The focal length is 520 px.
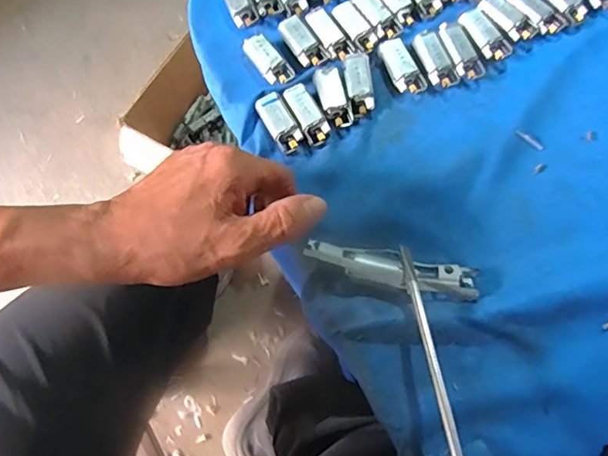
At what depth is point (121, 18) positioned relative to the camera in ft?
4.034

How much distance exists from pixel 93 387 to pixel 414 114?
347 millimetres

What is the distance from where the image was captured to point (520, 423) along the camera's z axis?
31.5 cm

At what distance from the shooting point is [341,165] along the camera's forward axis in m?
0.368

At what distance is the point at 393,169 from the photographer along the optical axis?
1.201 ft

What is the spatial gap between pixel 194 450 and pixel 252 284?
0.301 metres

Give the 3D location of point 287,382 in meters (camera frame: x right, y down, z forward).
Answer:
(-0.026, 0.235, 0.792)

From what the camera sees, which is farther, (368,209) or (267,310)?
(267,310)

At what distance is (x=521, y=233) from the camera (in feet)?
1.159

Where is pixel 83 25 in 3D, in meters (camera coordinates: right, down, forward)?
(-0.537, -0.493, 1.231)

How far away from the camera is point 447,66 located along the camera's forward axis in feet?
1.271

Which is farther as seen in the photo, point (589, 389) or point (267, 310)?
point (267, 310)

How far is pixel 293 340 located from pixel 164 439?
11.19 inches

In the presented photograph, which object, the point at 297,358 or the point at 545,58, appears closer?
the point at 545,58

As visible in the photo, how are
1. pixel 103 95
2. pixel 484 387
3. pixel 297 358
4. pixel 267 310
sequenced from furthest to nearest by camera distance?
pixel 103 95 → pixel 267 310 → pixel 297 358 → pixel 484 387

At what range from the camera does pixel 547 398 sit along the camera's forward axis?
32.0 centimetres

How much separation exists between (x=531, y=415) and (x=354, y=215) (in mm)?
161

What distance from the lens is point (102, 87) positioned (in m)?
1.176

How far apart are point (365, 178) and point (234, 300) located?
691mm

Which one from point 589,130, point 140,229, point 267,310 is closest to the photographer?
point 140,229

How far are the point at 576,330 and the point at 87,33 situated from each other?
4.100ft

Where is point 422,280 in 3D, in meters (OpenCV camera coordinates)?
(0.073, 0.032, 0.327)

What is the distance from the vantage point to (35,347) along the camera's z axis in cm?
43.7
